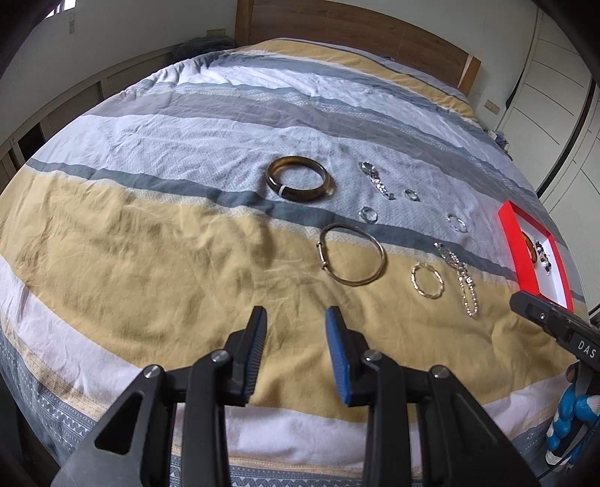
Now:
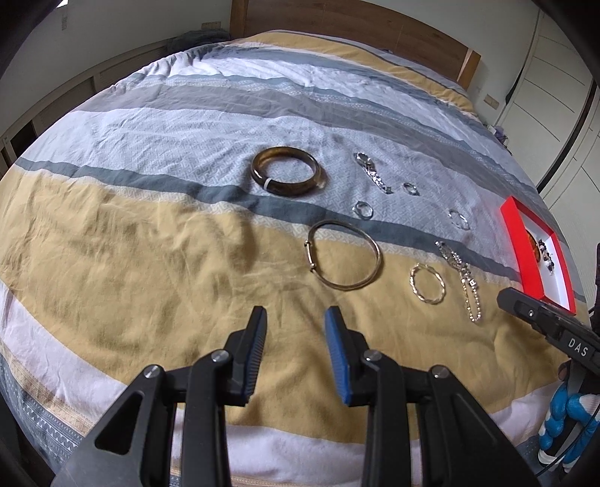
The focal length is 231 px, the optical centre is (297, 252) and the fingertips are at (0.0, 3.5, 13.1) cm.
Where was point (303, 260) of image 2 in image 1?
[316, 259]
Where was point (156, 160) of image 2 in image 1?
[175, 166]
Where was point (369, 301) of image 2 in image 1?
[375, 295]
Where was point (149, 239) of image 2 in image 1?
[173, 238]
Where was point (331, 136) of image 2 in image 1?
[338, 146]
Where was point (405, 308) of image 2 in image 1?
[407, 302]
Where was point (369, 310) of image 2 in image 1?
[375, 303]
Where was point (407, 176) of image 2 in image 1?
[408, 183]
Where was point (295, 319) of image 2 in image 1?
[311, 309]
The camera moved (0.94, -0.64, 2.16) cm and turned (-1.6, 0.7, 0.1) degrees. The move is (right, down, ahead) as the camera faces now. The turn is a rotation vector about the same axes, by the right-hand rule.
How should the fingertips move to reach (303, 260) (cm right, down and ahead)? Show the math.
Same point in image 1: (316, 259)
Lens distortion: small
Without the rotation = (316, 259) rotated by (1.6, -0.7, -0.1) degrees = (313, 253)
Disparity in x = 313 - 303 = 10 px
Pixels from centre = 313 - 297 = 16 px
Depth = (focal length * move right - pixels from centre * move ahead) / disparity = (231 * 0.94 - 16 * 2.16) / 10 = (217.14 - 34.56) / 10 = 182.58 / 10 = 18.3 cm
Right of the camera = (x - centre x) * depth / focal length = (303 - 297) * 18.3 / 231 = 0.5 cm
Down from the camera = (y - centre y) * depth / focal length = (260 - 252) * 18.3 / 231 = 0.6 cm
From the fingertips = (right, down, depth) - fingertips = (0.5, 0.6, 18.3) - (0.0, 3.5, 13.1) = (0.5, -2.9, 5.2) cm
Would closing now pinch that exact spot? no
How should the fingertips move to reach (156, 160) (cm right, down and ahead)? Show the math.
Same point in image 1: (175, 166)
Lens distortion: too large to triangulate
Depth by eye ≈ 22.0 cm
Right of the camera ≈ -16.6 cm
Down from the camera ≈ -10.8 cm
From the fingertips = (right, down, depth) - fingertips = (-16.6, -10.8, 22.0) - (0.0, 3.5, 13.1) = (-16.6, -14.3, 8.9) cm
Would closing now pinch that exact spot? no
